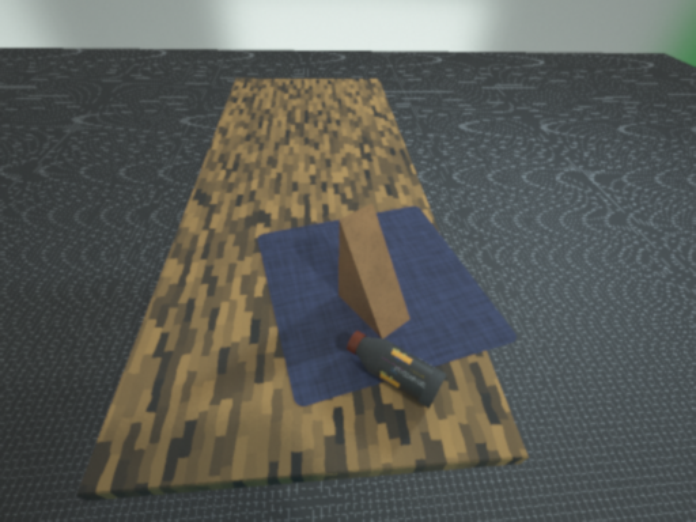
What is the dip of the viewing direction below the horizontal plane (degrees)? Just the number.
46
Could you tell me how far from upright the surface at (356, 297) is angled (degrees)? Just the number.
0
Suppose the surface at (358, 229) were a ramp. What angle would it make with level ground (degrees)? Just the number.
56
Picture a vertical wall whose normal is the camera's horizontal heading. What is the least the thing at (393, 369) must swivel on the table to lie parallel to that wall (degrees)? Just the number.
34
